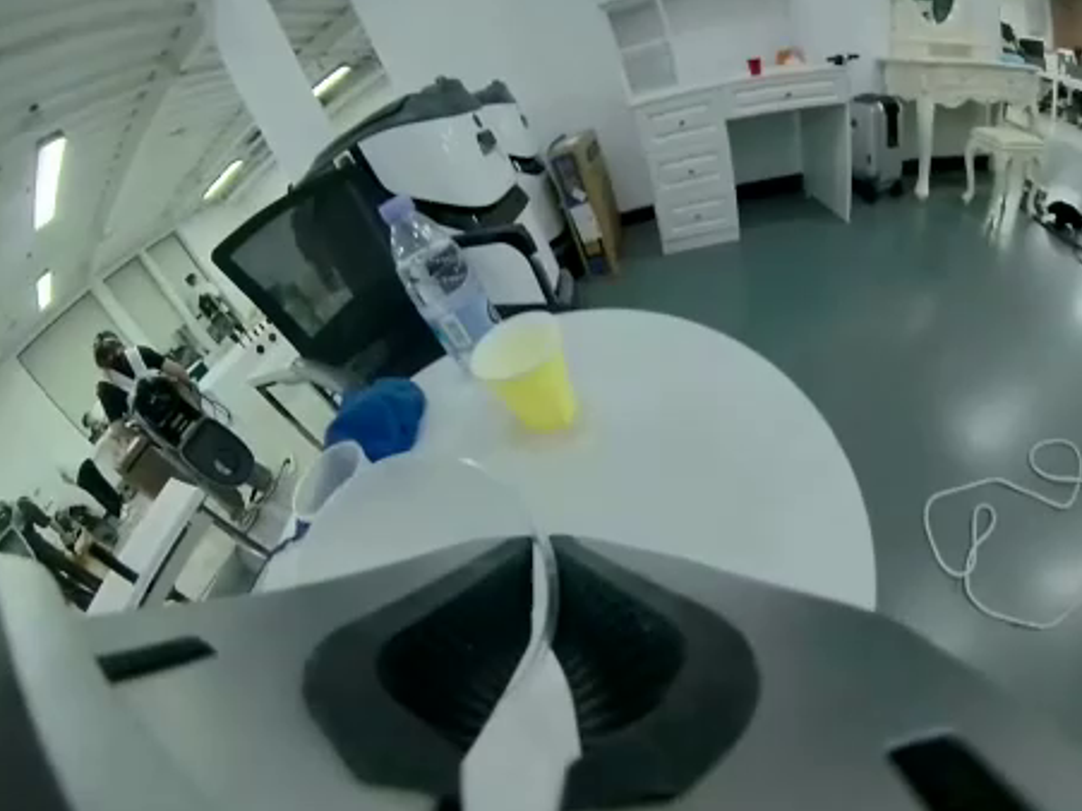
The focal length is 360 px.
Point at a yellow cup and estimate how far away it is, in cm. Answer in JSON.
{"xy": [531, 375], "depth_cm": 24.8}
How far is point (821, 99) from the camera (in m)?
1.084
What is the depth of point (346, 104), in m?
3.848
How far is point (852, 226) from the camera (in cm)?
138.1
